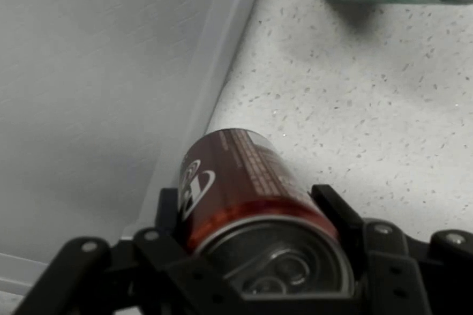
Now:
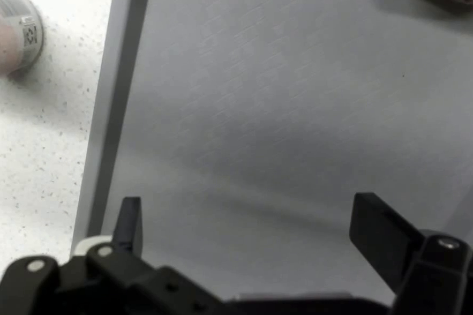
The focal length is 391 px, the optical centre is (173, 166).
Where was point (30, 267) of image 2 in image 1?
on the gripper
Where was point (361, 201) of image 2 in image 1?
on the gripper
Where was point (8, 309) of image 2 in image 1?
on the gripper
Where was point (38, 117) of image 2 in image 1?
out of view
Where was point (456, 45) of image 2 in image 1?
out of view
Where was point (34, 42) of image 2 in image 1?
out of view
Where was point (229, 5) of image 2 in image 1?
out of view
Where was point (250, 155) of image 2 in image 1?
out of view
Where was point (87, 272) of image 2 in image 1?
on the gripper
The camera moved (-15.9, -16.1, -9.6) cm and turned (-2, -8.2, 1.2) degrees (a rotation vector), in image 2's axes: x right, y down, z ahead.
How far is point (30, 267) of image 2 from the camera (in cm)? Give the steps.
In image 1: it moves with the camera, so can't triangulate
Depth by eye ≈ 10.5 cm
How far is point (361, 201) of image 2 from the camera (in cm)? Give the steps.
In image 1: it moves with the camera, so can't triangulate
Depth by eye ≈ 15.3 cm
